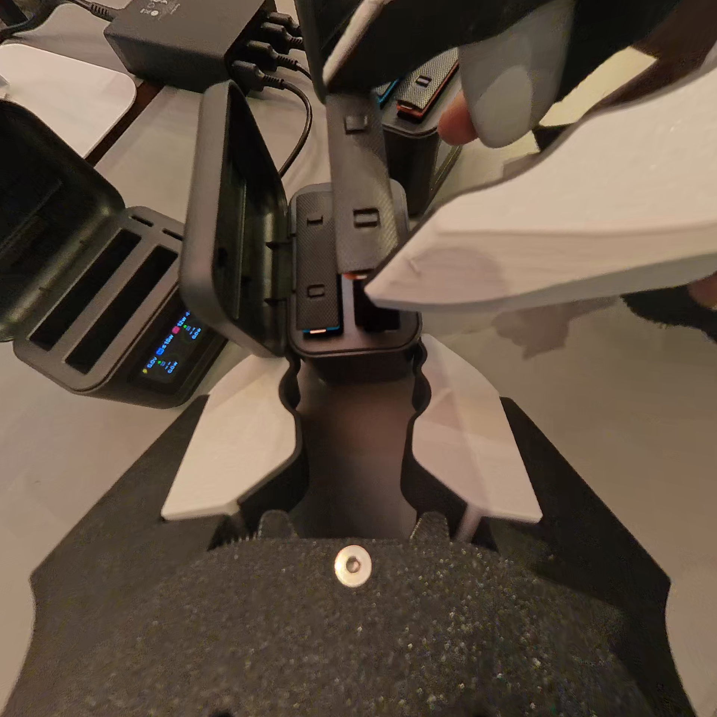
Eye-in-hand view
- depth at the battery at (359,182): 73 mm
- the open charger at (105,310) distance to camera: 115 mm
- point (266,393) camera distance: 91 mm
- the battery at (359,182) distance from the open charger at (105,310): 109 mm
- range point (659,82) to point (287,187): 169 mm
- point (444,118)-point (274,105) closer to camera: point (444,118)
